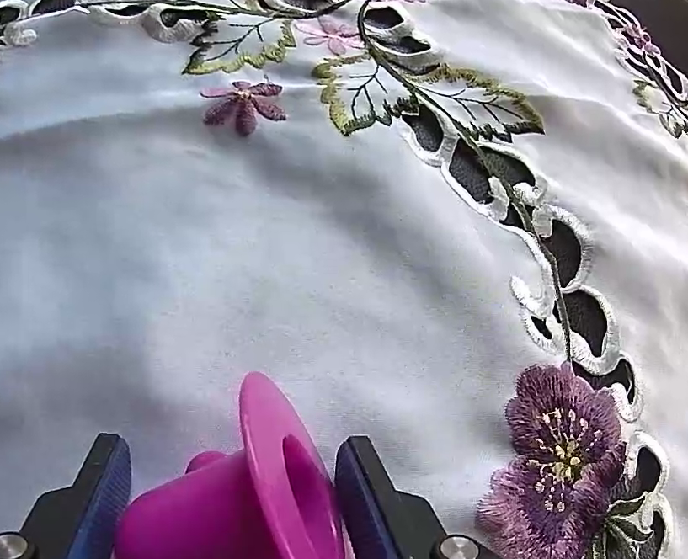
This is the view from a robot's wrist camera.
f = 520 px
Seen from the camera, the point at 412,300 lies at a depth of 14.6 centimetres.
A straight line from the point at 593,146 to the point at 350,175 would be 11.6 centimetres long.
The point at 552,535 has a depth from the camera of 12.1 centimetres.
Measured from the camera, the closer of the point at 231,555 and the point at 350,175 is the point at 231,555.
